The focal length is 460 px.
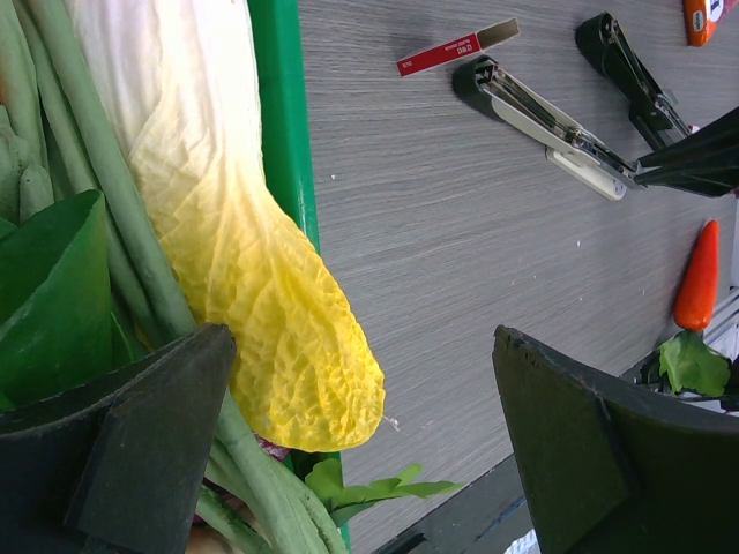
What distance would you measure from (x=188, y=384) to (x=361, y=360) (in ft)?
0.269

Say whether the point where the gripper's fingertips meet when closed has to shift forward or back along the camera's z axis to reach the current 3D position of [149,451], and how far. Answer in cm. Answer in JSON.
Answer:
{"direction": "back", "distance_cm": 5.6}

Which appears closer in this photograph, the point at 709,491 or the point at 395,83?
the point at 709,491

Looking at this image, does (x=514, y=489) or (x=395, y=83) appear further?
(x=514, y=489)

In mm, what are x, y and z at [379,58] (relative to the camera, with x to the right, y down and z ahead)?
(6, -144, 294)

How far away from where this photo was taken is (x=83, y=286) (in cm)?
11.7

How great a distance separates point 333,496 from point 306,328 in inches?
4.16

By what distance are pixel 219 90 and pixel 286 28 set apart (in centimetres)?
4.9

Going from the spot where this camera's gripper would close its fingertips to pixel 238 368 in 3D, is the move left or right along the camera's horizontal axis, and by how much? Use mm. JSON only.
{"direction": "left", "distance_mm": 41}

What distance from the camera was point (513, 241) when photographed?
40.4 cm

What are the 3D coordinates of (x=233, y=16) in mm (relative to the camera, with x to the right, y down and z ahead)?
(-52, -99, 170)

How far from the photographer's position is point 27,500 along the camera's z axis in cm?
6.0

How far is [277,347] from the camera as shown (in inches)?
6.18

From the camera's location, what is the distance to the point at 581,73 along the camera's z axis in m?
0.435

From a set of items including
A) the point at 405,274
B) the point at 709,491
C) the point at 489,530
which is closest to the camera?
the point at 709,491

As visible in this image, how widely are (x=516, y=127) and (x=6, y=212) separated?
0.339 m

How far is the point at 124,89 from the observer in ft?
0.489

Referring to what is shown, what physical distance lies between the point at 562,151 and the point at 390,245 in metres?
0.208

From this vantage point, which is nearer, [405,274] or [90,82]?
[90,82]

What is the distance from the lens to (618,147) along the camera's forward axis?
0.495 meters

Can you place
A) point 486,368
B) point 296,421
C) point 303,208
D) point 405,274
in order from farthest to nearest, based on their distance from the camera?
point 486,368, point 405,274, point 303,208, point 296,421

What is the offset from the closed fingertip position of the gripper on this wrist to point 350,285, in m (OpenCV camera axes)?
(-0.010, -0.014, 0.155)

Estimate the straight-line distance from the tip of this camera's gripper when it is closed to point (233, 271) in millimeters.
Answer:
49

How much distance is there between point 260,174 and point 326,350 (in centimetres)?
7.6

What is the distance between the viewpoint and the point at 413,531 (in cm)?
37.6

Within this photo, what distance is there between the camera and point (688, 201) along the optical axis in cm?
63.5

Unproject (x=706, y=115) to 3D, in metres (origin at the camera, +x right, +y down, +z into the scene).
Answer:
(0.472, -0.230, 0.631)
